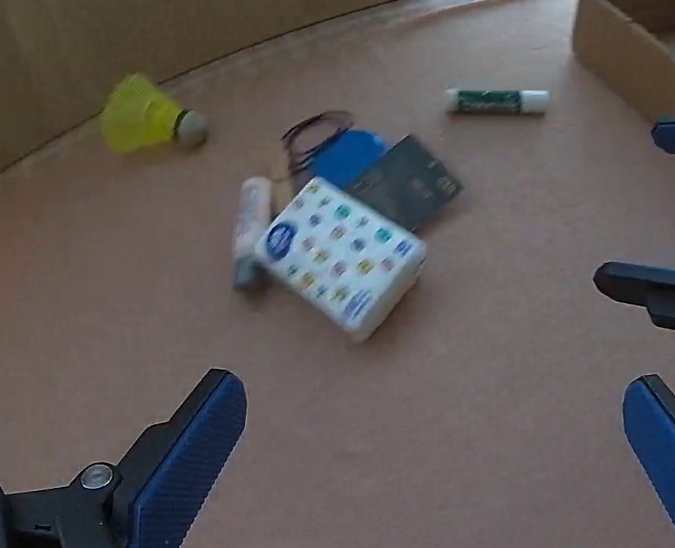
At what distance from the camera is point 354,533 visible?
0.193 meters

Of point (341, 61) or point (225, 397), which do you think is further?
point (341, 61)

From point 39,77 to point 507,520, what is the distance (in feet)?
1.633

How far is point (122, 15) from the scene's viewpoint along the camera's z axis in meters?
0.358

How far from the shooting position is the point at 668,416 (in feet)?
0.257

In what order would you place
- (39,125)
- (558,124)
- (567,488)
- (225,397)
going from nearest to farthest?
(225,397) → (567,488) → (558,124) → (39,125)

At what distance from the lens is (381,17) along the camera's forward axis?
402 millimetres

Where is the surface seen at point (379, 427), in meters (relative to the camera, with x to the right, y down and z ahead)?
(0.018, 0.072, 0.216)

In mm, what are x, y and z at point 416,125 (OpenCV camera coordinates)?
(52, -100, 311)

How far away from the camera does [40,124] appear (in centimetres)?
39.8

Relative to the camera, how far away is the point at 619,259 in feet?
0.752

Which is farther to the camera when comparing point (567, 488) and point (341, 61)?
point (341, 61)

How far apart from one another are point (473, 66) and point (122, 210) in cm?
28.7

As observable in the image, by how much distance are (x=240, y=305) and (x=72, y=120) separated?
30.2cm

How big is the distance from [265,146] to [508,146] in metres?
0.167

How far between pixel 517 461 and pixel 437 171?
164 millimetres

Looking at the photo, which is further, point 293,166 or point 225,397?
point 293,166

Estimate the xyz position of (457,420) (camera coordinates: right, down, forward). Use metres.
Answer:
(0.053, 0.068, 0.209)

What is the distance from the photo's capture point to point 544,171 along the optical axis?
0.885 ft

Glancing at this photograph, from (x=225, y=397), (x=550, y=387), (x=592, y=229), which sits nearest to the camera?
(x=225, y=397)

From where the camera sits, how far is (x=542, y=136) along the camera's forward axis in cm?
28.5

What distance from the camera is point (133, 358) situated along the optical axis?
0.865 feet

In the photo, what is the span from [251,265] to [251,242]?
1.4cm
